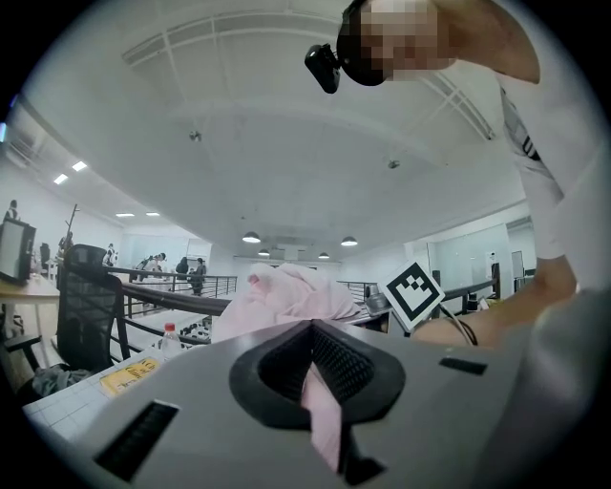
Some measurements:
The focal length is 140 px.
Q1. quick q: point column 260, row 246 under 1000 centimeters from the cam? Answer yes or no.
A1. Yes.

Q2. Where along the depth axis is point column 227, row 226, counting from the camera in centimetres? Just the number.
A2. 506

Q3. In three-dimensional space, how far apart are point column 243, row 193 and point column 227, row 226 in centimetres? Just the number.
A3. 196

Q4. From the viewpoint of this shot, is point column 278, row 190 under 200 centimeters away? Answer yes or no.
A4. No.

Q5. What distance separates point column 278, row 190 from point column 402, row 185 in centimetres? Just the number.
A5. 323

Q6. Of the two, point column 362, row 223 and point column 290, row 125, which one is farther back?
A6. point column 362, row 223

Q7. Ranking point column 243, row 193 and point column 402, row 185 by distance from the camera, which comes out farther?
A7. point column 243, row 193

